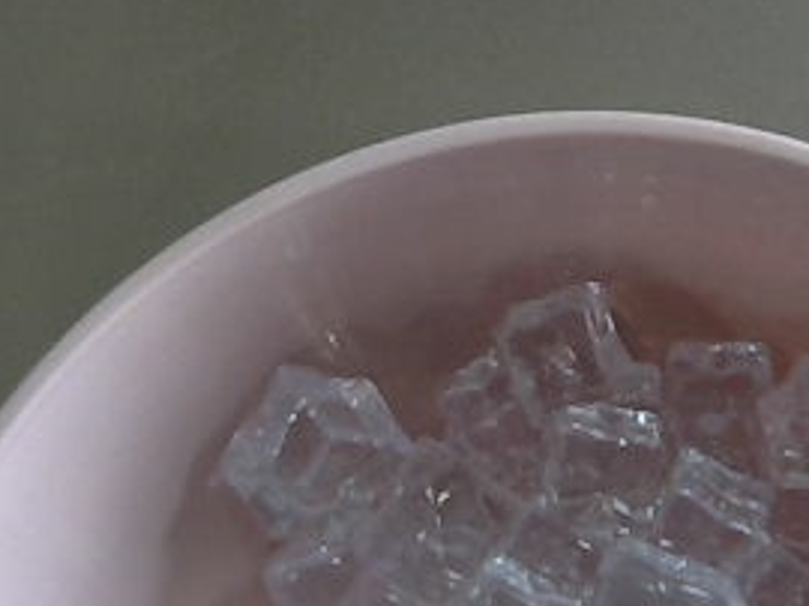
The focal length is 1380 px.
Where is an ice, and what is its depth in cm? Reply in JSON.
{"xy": [316, 454], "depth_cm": 25.0}
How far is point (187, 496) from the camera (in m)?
0.251
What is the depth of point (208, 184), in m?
0.298
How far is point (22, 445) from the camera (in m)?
0.197
